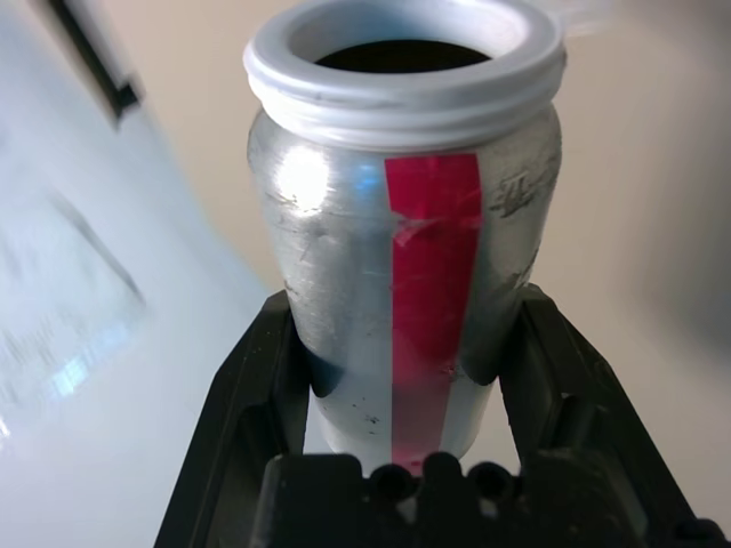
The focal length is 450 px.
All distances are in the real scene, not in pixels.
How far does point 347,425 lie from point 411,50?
0.261 ft

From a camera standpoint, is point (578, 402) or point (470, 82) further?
point (578, 402)

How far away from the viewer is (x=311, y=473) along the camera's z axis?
0.06 m

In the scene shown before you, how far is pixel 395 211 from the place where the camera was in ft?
0.20

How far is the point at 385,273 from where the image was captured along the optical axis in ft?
0.22

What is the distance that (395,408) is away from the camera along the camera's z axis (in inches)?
3.66

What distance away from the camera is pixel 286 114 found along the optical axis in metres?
0.06

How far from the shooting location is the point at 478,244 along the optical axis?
0.216 feet

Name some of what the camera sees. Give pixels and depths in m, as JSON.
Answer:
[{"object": "bottle", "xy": [408, 230], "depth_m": 0.063}]

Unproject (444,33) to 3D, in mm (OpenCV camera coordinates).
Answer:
(13, -41, 76)

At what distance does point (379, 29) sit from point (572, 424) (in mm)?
75

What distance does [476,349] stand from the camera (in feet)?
0.28

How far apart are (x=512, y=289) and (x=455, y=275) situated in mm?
16

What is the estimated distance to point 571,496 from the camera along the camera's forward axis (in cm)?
5.8

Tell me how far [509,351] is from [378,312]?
0.04 m

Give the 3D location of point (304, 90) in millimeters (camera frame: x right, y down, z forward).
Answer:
(-8, -23, 56)

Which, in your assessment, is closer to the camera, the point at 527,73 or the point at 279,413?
the point at 527,73
